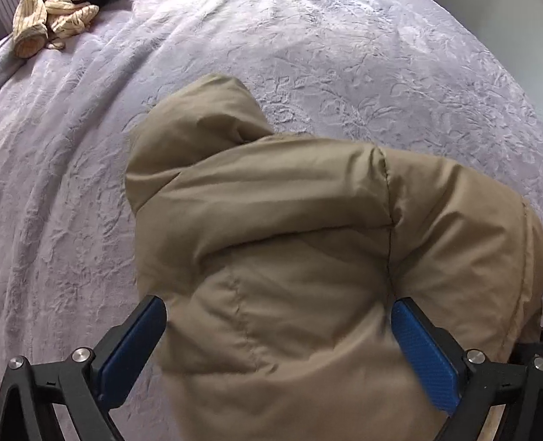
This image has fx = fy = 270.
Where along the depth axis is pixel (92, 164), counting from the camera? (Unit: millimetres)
266

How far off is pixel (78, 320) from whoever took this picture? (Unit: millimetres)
202

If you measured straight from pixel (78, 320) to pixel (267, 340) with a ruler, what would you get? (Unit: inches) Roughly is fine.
8

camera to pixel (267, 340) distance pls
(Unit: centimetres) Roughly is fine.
12

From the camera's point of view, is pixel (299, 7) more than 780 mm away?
no

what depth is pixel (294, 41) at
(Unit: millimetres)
337

